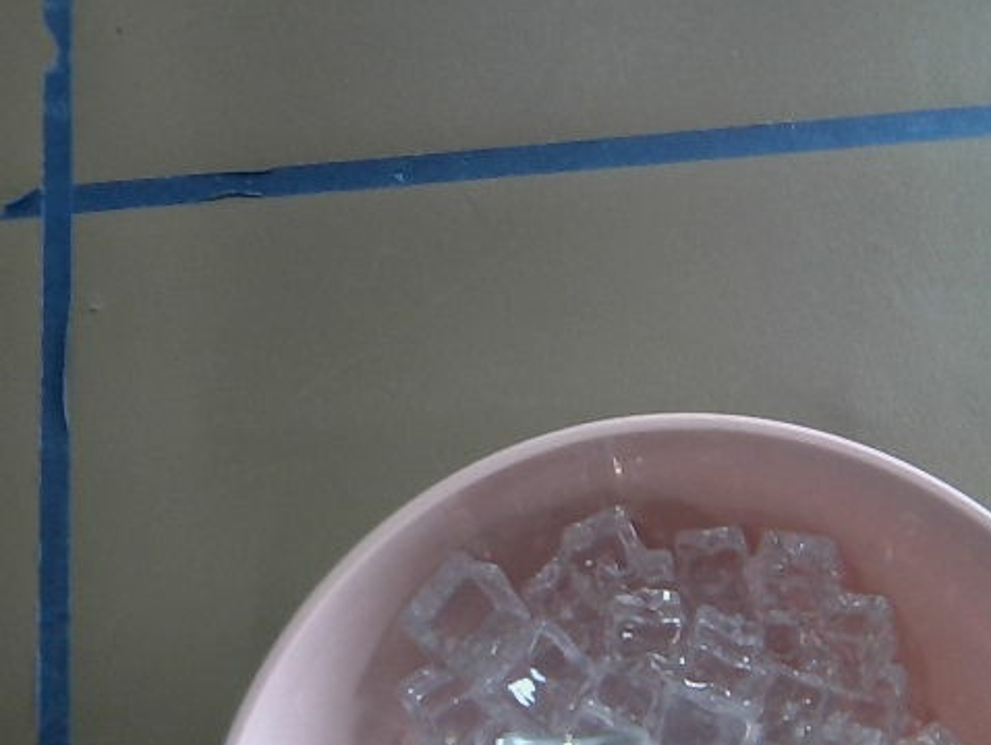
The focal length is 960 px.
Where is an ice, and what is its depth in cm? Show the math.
Location: (467, 615)
Edge pixels: (433, 659), (504, 575)
Span in pixels = sqrt((504 - 433)**2 + (659 - 575)**2) = 110 px
Physical span ~ 2.8 cm
Distance from the camera = focal length * physical span / span in pixels = 960 * 2.8 / 110 = 24.4 cm
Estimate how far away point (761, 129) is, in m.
0.314
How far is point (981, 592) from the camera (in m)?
0.214
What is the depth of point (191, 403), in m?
0.308
